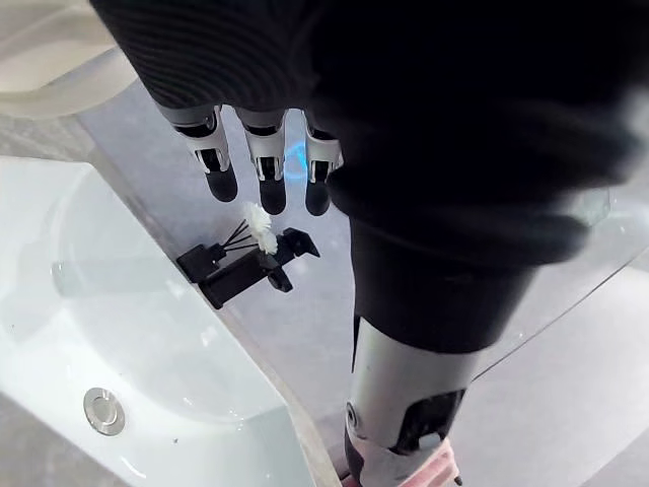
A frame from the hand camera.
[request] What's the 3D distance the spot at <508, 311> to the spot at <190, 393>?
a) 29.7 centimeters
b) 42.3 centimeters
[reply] b) 42.3 centimeters
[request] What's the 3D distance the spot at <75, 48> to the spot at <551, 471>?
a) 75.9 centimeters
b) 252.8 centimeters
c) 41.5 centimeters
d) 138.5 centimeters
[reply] d) 138.5 centimeters
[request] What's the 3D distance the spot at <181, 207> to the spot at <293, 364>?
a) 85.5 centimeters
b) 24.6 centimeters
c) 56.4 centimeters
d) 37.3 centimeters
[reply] d) 37.3 centimeters
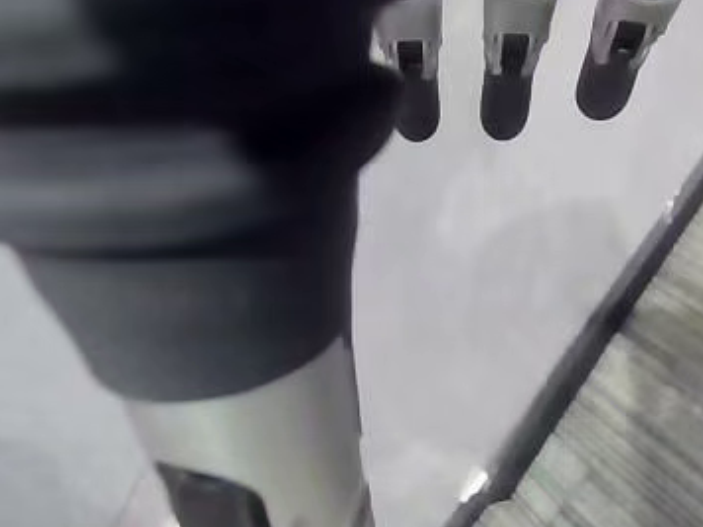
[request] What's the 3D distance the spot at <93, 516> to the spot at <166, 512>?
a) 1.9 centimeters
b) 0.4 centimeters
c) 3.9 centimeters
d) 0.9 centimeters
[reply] c) 3.9 centimeters
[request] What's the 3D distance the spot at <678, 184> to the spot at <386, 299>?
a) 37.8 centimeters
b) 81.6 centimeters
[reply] a) 37.8 centimeters
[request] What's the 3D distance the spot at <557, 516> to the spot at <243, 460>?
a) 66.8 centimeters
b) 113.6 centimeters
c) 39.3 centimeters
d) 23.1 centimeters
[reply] a) 66.8 centimeters
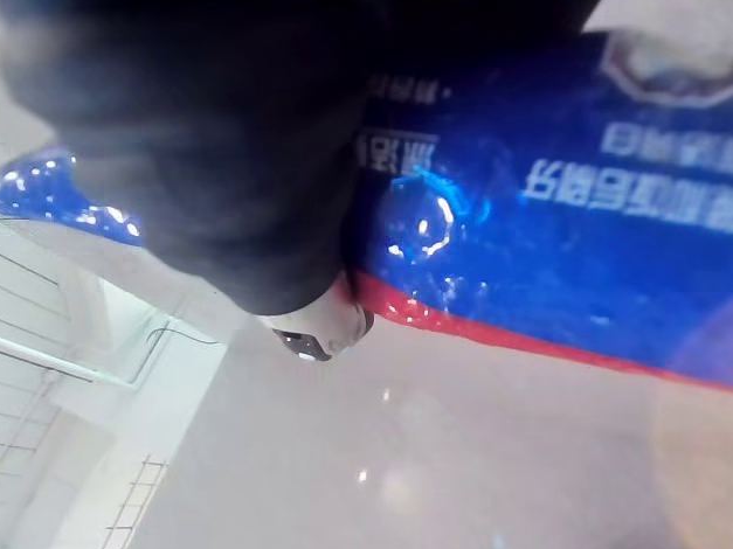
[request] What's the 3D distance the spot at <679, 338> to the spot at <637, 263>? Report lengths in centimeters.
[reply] 1.9 centimeters
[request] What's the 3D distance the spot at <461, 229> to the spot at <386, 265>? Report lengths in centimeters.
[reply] 2.1 centimeters
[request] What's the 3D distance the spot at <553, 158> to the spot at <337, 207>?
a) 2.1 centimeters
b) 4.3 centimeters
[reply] b) 4.3 centimeters
